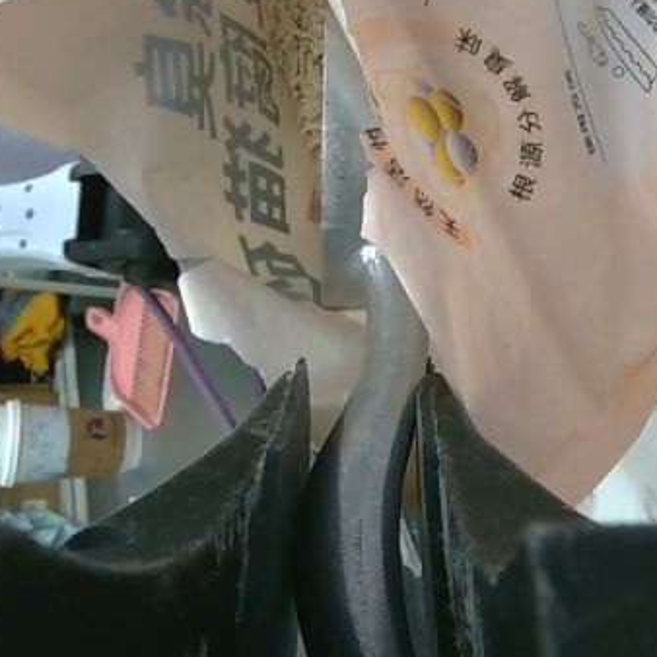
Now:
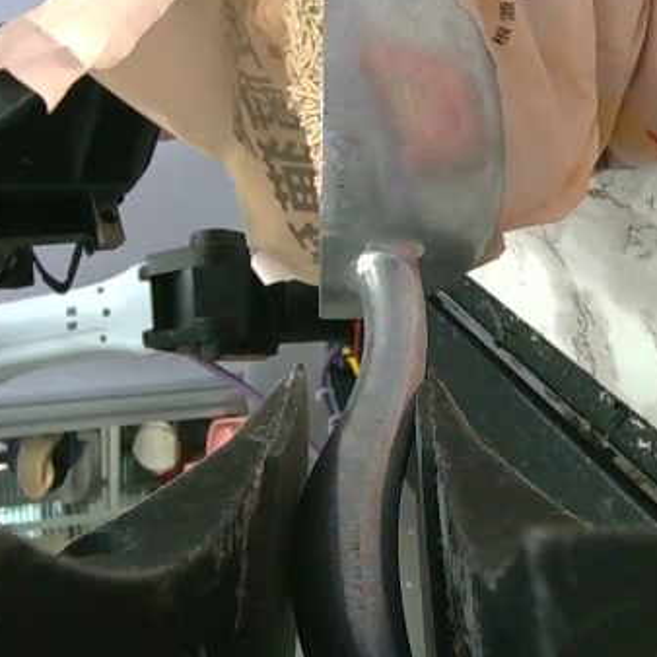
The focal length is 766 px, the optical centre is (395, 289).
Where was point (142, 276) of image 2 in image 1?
[73, 177]
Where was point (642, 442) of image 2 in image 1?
hidden
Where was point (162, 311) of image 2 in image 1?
[89, 219]
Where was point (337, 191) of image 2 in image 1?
moved
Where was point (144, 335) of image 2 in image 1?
[65, 244]
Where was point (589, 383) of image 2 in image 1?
hidden
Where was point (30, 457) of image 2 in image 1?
out of view
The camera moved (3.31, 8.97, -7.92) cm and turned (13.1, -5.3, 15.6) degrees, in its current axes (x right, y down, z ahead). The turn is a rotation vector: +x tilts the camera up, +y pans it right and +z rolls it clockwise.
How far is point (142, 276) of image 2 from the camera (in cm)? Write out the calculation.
In image 1: (73, 177)
Lens distortion: small
Without the rotation = (73, 177) rotated by (-13.1, 5.3, -15.6) degrees = (157, 431)
Shift in y = 431 - 276 = 155 px
Pixels from centre = 431 - 289 = 142 px
Depth = (focal length * move down - pixels from centre * move ahead) / shift = (766 * 8.97 - 142 * (-7.92)) / 155 = (6871.02 - (-1124.64)) / 155 = 7995.66 / 155 = 51.6 cm
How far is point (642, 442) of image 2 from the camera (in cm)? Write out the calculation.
In image 1: hidden, so can't triangulate
Depth: about 34.7 cm
